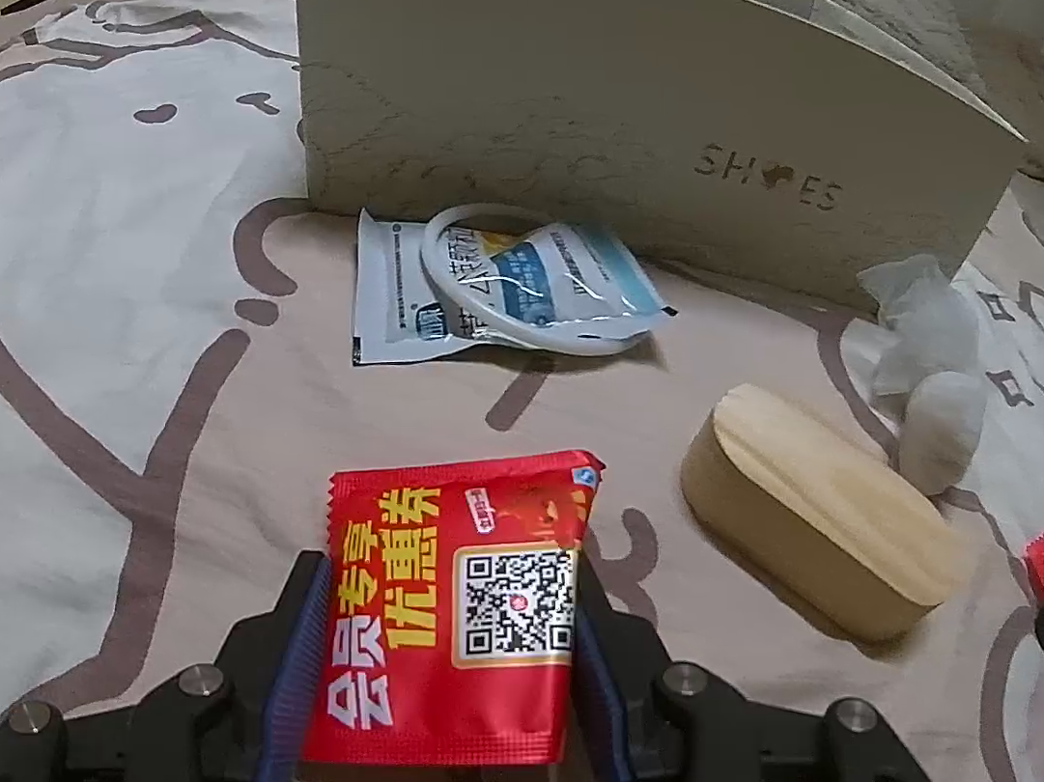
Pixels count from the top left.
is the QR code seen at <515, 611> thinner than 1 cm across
No
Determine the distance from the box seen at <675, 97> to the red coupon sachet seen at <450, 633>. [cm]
Around 18.2 cm, point to point.
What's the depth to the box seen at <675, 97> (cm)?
Estimated at 17.1 cm.
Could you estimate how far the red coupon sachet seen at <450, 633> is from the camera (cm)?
Maybe 9.8 cm.
